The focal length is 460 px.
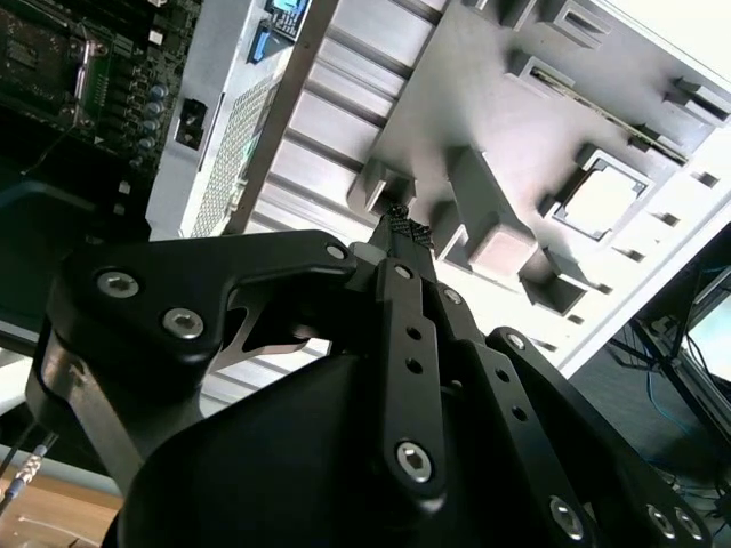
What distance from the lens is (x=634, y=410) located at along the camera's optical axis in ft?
5.490

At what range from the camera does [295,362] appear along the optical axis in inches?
18.56

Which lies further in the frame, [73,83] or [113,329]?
[73,83]

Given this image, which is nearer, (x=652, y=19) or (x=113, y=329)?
(x=113, y=329)

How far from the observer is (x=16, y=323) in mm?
247

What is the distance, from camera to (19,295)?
0.860 ft

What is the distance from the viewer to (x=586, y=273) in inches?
16.03

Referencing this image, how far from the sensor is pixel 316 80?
1.082 ft

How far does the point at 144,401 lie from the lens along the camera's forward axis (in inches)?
2.79

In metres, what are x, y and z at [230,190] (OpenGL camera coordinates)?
(-0.092, 0.056, -0.312)

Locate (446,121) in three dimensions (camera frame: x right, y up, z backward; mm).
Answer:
(61, 112, -337)

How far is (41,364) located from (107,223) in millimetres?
313

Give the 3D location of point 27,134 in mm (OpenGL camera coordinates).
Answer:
(-251, 103, -336)

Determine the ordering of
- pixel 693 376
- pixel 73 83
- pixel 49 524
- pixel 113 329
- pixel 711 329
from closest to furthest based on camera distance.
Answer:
1. pixel 113 329
2. pixel 73 83
3. pixel 49 524
4. pixel 693 376
5. pixel 711 329

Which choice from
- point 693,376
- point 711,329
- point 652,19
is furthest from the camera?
point 711,329

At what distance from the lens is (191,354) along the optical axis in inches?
2.72

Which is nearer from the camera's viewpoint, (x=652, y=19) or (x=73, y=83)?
(x=652, y=19)

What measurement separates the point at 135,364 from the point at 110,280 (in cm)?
1.6

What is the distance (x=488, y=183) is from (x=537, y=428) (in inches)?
8.75

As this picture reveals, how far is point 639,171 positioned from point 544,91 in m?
0.101

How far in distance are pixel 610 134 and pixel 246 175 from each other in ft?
0.908

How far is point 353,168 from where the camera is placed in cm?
36.5

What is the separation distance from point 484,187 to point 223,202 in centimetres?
17.2
